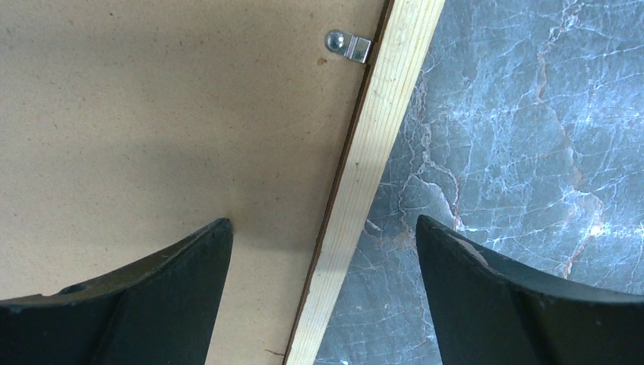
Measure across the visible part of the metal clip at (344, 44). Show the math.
True size ≈ 1.5 cm
Edges: (326, 38), (368, 52)
Size in pixels = sqrt((368 - 326)^2 + (52 - 38)^2) = 44 px
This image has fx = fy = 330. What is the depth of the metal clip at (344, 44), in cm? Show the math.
Distance = focal length * true size / size in pixels = 330 * 1.5 / 44 = 11.2 cm
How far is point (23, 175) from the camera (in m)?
0.144
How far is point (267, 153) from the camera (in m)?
0.135
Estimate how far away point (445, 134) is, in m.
0.137
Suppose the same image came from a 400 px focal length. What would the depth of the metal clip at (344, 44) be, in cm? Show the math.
Distance = focal length * true size / size in pixels = 400 * 1.5 / 44 = 13.6 cm
